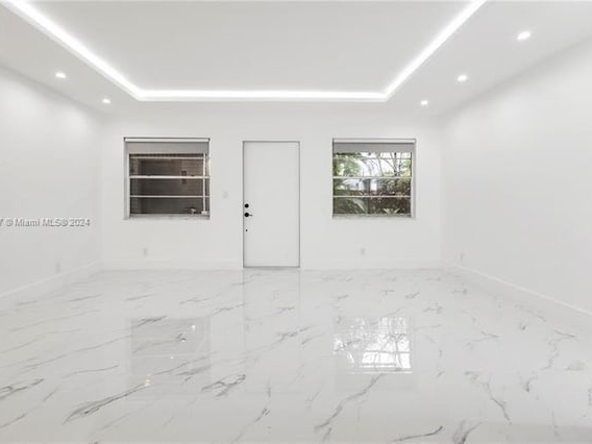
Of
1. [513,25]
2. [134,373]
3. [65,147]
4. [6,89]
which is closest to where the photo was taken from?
[134,373]

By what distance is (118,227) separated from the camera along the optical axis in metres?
5.62

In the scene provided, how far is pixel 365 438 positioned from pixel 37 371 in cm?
205

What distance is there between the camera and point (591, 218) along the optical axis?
120 inches

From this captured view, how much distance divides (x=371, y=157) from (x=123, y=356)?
4.71 m

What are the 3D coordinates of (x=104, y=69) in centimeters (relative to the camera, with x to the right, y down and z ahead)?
(-221, -176, 403)

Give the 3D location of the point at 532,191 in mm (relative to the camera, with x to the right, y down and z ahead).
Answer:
(2443, -318, 3728)

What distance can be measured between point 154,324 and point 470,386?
250 cm

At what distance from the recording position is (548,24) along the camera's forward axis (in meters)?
2.84

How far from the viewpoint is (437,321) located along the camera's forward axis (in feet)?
10.7

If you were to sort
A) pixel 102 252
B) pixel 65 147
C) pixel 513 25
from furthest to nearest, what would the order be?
1. pixel 102 252
2. pixel 65 147
3. pixel 513 25

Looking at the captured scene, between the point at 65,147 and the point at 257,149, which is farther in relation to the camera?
the point at 257,149

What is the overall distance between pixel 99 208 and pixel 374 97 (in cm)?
452

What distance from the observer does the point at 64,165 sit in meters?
4.60

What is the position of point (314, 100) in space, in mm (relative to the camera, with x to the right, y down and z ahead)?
(252, -1699, 4961)

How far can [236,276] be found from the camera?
5.19 m

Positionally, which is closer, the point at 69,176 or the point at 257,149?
the point at 69,176

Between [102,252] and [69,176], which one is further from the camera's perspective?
[102,252]

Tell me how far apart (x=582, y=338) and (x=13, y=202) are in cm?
549

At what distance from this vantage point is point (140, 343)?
2.70 meters

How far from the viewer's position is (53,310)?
3550 mm

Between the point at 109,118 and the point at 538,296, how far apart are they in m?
6.23

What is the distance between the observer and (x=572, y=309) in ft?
10.5
